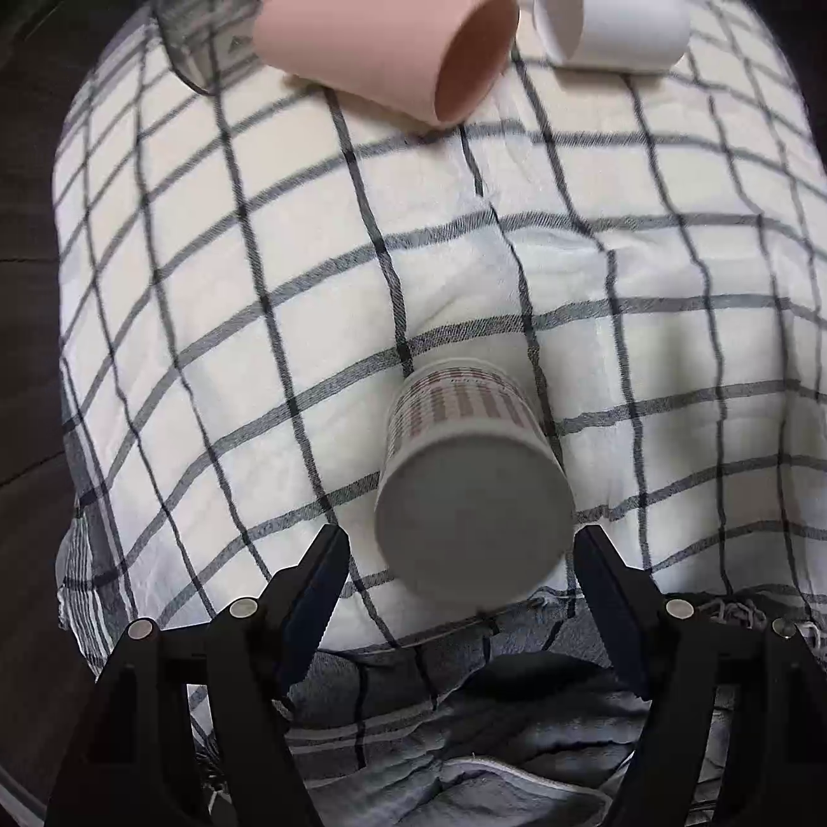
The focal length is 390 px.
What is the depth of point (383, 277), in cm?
16.3
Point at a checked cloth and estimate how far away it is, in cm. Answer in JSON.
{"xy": [269, 248], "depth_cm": 15.5}
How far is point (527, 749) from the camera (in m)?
0.24
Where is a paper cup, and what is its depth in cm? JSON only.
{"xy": [474, 512], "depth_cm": 9.5}
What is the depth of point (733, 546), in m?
0.21
